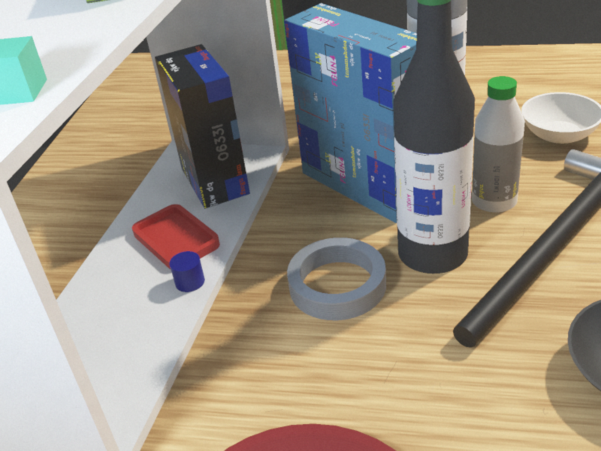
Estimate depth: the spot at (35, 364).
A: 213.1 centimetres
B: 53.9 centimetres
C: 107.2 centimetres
B: 53.9 centimetres

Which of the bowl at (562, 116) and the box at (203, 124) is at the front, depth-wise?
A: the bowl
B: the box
B: the box

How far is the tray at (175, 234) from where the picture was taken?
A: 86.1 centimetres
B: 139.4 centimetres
A: 86.1 centimetres

